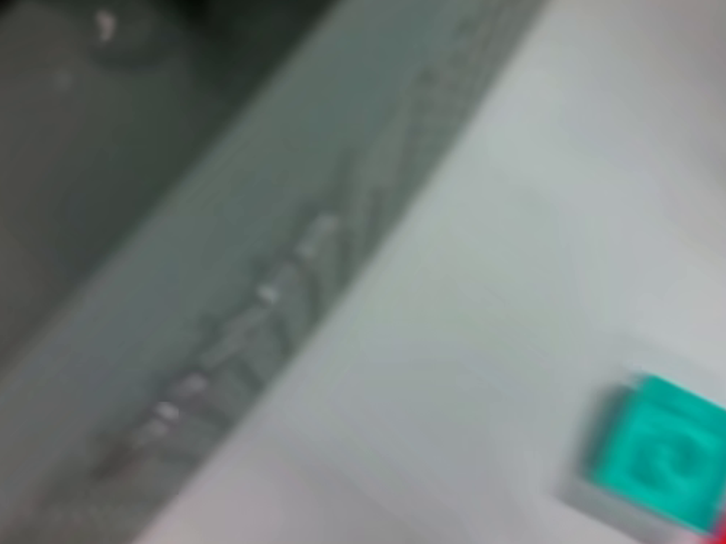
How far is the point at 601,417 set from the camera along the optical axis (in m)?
0.24

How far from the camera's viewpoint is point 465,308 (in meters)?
0.24

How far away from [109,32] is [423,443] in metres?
0.14

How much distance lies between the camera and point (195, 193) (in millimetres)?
81

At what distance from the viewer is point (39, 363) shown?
0.257 feet

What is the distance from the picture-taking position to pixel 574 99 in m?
0.26

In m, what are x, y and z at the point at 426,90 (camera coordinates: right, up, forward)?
(0.011, 0.031, 0.152)

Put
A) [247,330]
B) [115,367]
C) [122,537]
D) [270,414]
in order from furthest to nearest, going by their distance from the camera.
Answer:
[270,414] → [122,537] → [247,330] → [115,367]

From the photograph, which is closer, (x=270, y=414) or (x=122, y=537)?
(x=122, y=537)

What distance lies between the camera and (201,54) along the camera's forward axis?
25.1 centimetres

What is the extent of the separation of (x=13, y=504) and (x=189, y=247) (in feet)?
0.09

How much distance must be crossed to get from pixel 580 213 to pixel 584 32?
0.179 feet

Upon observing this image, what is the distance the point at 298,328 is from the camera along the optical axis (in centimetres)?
19.4

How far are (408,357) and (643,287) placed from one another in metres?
0.07

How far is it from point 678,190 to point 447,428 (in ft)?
0.31

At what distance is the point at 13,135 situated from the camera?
0.803 feet

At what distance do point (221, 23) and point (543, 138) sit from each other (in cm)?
9.7

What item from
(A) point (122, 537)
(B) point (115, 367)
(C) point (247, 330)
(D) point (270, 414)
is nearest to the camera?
(B) point (115, 367)

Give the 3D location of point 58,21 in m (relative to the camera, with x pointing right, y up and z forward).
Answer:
(-0.085, 0.071, 0.252)

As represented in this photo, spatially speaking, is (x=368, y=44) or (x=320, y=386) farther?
(x=320, y=386)

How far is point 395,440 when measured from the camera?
0.766 feet

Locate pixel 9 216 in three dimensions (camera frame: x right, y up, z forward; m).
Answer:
(-0.095, 0.015, 0.240)

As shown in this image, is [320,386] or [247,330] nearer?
[247,330]
